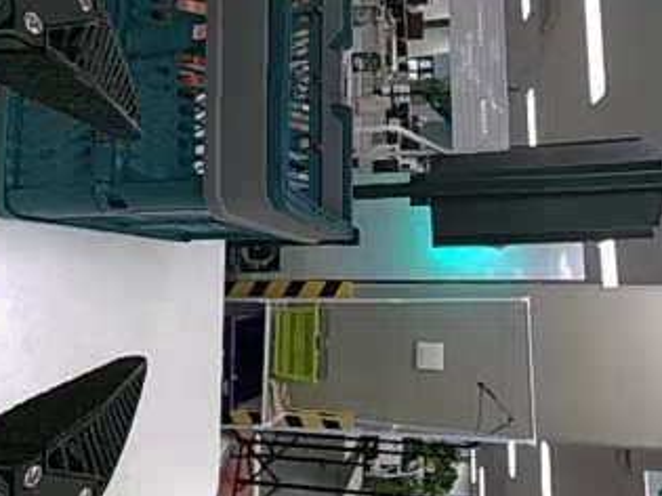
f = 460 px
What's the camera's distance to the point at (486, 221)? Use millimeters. 1546 mm
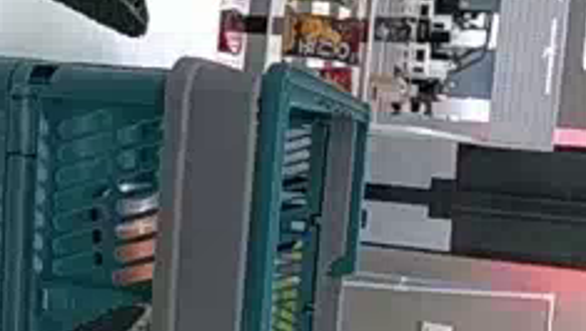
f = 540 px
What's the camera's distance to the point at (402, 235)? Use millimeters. 2260 mm
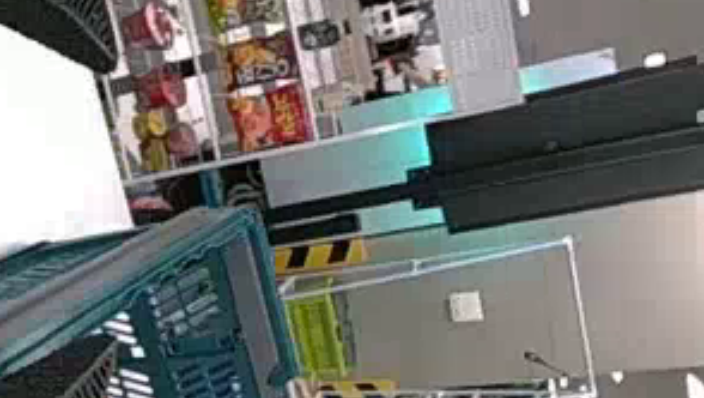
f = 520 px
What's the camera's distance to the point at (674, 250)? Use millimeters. 2014 mm
